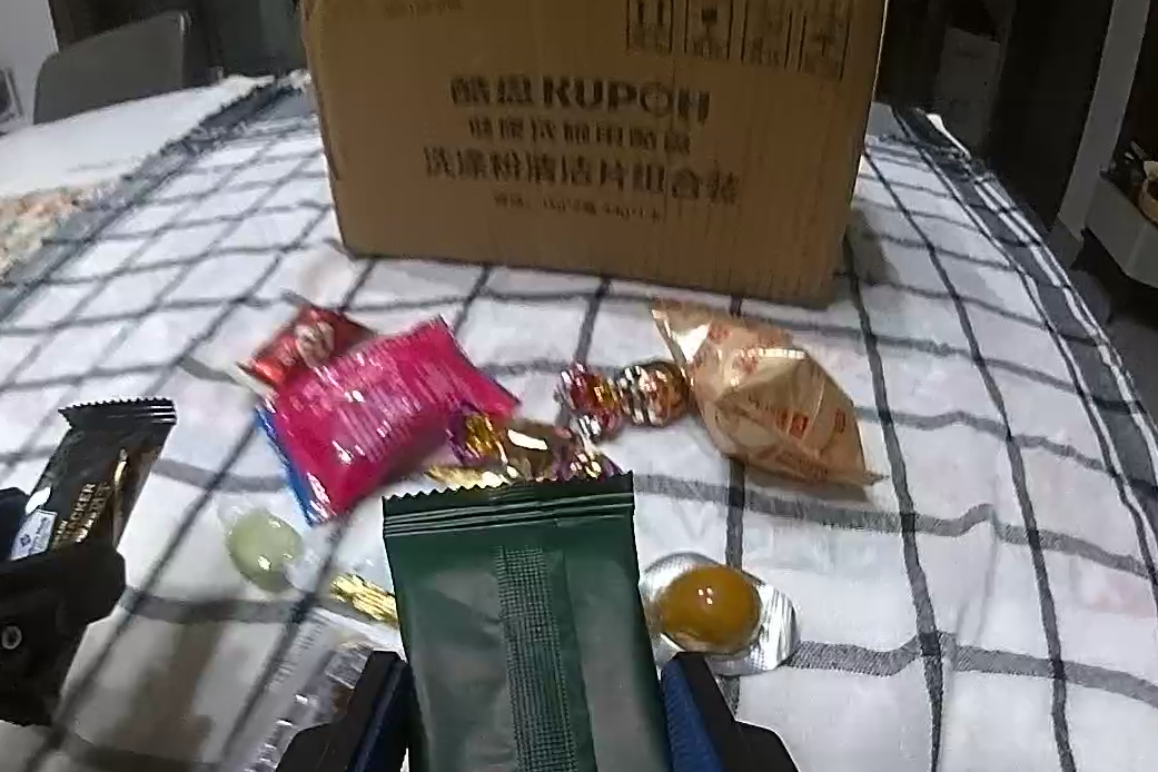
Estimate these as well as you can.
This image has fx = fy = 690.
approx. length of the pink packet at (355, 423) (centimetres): 7.2
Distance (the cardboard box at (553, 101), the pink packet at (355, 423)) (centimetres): 14.6
